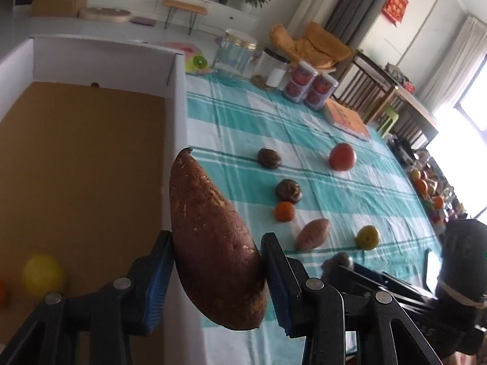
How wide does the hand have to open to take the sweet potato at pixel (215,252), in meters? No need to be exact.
My estimate is 0.04 m.
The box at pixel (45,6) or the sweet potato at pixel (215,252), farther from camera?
The box sits farther back.
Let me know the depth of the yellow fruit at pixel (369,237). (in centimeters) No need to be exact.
Estimated at 36 cm.
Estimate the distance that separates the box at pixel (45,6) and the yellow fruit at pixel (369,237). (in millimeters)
approx 3073 mm
